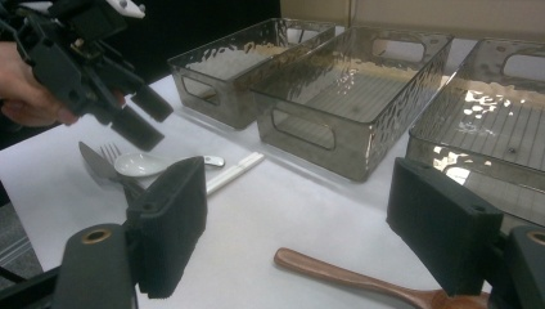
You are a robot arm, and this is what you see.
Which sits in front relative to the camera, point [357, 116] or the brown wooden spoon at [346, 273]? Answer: brown wooden spoon at [346, 273]
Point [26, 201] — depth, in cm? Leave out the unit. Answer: 33.8
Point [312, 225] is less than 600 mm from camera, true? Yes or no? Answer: yes
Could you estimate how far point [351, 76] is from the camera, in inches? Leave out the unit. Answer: 19.0
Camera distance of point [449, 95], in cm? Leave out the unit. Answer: 31.3
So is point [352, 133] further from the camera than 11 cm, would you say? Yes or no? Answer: yes
